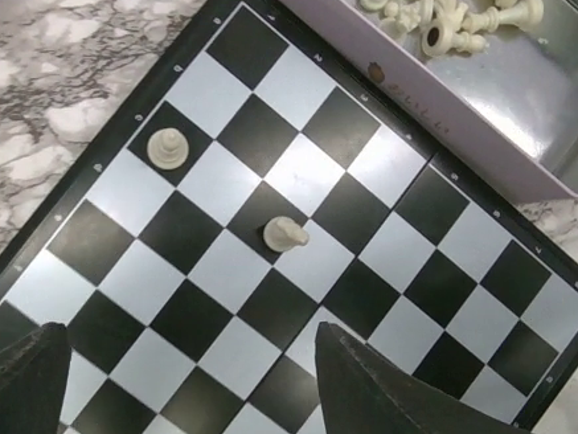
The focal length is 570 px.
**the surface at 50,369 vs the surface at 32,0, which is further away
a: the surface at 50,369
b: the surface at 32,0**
b

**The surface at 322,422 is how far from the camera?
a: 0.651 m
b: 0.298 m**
b

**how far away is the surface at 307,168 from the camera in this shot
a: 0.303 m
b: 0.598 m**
a

